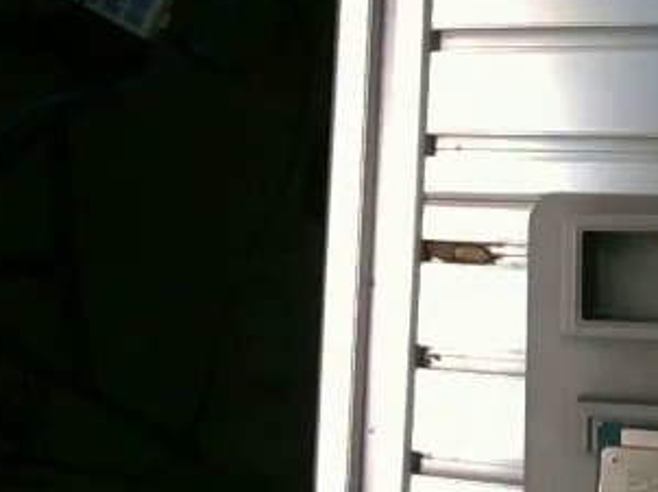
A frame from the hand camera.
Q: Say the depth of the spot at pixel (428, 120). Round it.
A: About 33 cm.
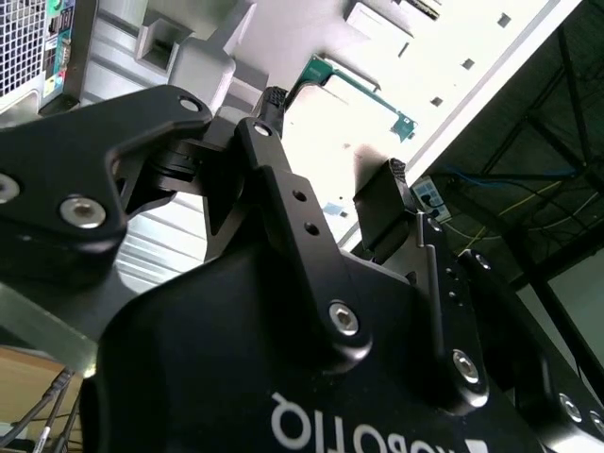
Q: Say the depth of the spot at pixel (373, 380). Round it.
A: About 7 cm.
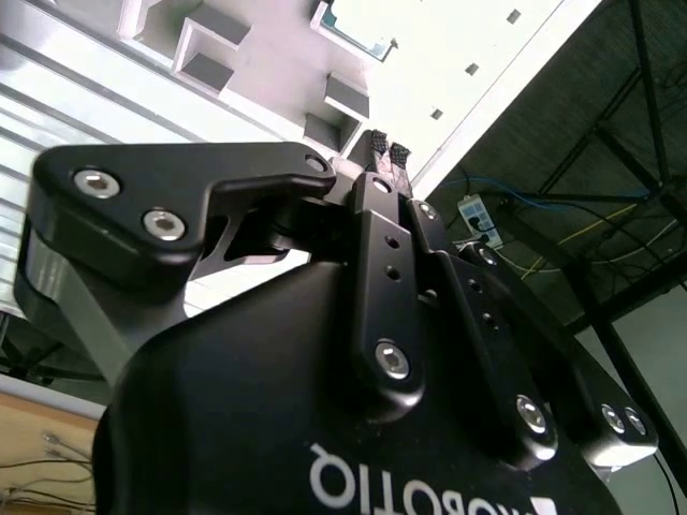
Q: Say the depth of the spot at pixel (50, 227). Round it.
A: About 7 cm.
